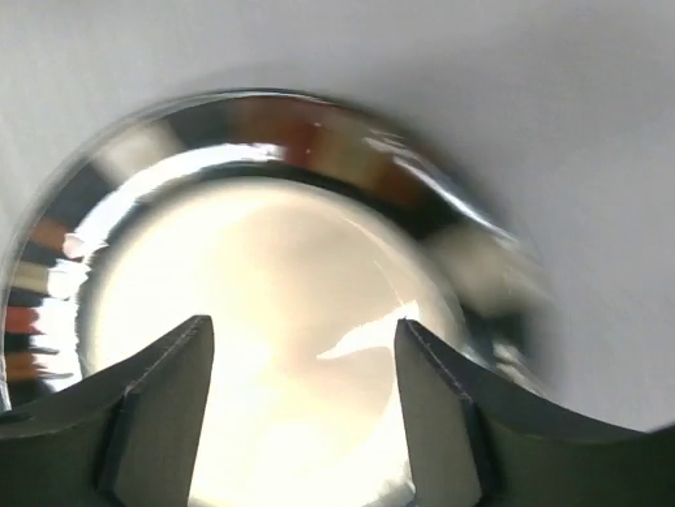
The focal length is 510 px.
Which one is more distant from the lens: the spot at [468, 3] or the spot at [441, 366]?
The farther one is the spot at [468, 3].
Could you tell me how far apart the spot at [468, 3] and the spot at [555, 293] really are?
Roughly 0.131 m in a straight line.
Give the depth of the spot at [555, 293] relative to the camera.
Its depth is about 0.235 m.
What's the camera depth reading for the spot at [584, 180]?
Approximately 0.226 m.
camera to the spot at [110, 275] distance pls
The depth is 0.234 m.
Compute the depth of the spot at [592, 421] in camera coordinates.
The spot at [592, 421] sits about 0.080 m away.
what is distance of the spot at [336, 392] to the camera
Approximately 0.240 m.
